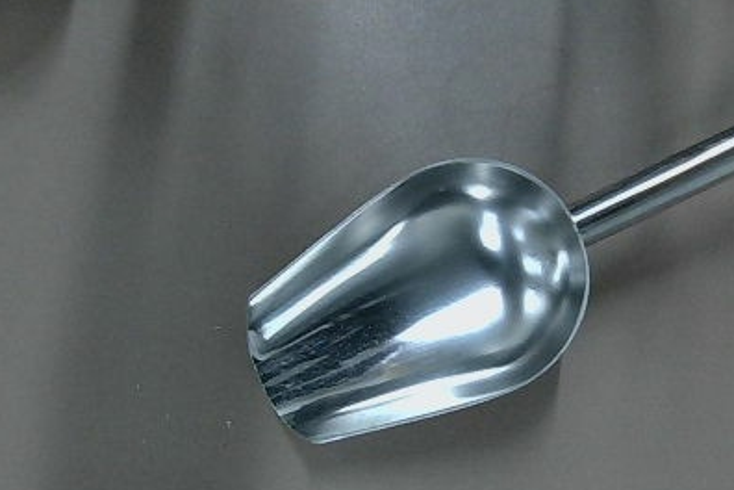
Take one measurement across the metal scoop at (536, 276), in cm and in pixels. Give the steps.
Actual span: about 8.0 cm
Edges: (499, 162), (562, 352)
Apparent span = sqrt((562 - 499)^2 + (352 - 162)^2) = 200 px
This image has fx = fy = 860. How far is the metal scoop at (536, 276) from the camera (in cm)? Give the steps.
Depth = focal length * actual span / apparent span = 860 * 8.0 / 200 = 34.4 cm
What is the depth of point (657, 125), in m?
0.390
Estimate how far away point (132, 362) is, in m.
0.382
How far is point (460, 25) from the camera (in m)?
0.394
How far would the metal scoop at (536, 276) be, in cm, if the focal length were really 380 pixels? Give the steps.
Depth = focal length * actual span / apparent span = 380 * 8.0 / 200 = 15.2 cm
